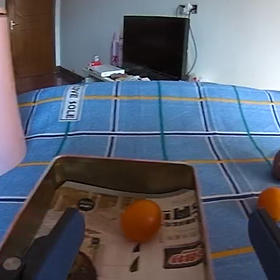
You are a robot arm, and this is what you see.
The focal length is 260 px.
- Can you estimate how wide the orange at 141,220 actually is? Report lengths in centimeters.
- 4 centimeters
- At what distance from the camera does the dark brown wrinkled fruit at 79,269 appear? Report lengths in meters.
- 0.16 meters
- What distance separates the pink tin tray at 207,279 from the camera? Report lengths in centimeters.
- 16 centimeters
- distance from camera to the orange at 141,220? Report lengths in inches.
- 8 inches
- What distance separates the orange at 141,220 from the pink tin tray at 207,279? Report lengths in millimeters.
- 79 millimeters
